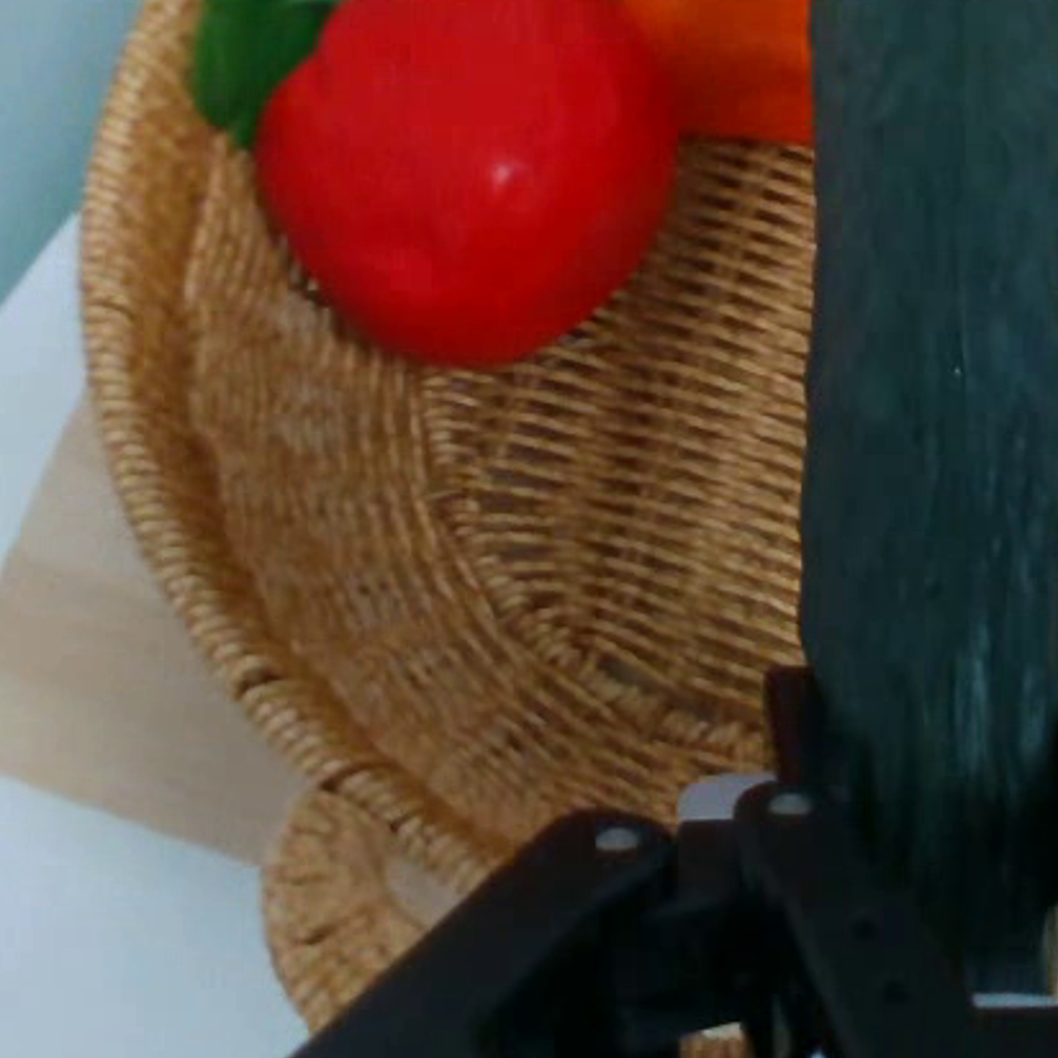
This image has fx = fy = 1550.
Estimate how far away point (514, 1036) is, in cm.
12.2
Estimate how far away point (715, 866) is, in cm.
14.8
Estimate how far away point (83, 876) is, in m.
0.31
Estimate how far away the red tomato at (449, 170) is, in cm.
30.8
